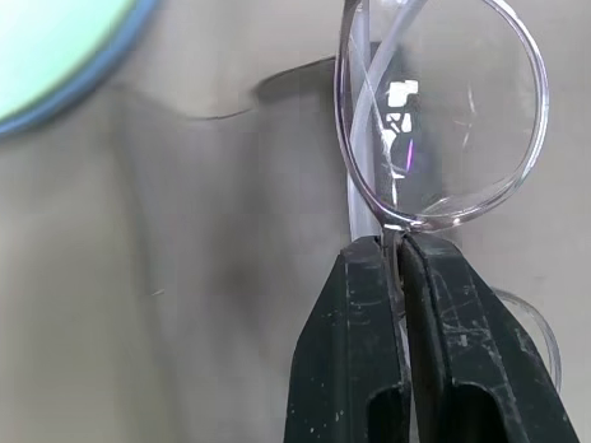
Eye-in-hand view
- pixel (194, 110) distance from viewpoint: 7.4 in.
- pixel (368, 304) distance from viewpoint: 2.9 in.
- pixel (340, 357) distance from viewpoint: 2.6 in.
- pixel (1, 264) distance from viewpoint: 7.9 in.
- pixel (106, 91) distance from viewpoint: 7.6 in.
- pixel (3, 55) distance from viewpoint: 7.7 in.
